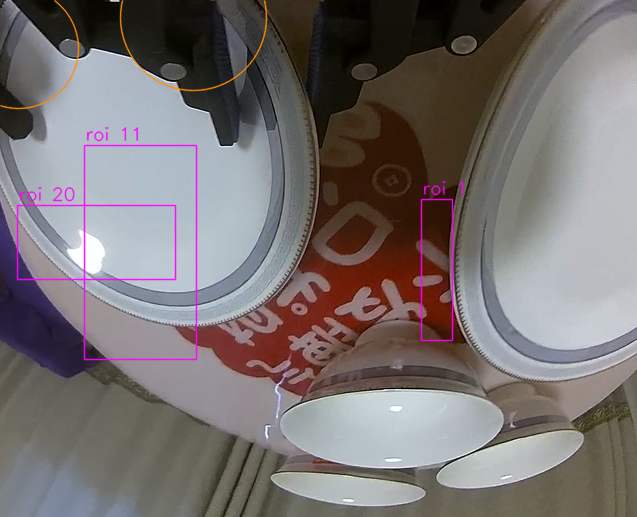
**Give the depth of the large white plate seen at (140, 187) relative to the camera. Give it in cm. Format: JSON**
{"estimate_cm": 14.6}

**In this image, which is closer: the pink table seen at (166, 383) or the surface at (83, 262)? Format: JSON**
{"estimate": "surface at (83, 262)"}

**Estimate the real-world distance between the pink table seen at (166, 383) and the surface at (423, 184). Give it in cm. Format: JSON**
{"estimate_cm": 27.2}

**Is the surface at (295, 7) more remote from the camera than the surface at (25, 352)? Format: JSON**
{"estimate": false}

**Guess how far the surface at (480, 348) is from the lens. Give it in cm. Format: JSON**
{"estimate_cm": 14.9}

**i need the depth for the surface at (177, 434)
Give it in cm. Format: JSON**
{"estimate_cm": 87.5}

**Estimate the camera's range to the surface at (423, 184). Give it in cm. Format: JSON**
{"estimate_cm": 12.7}

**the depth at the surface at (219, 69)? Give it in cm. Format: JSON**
{"estimate_cm": 6.8}

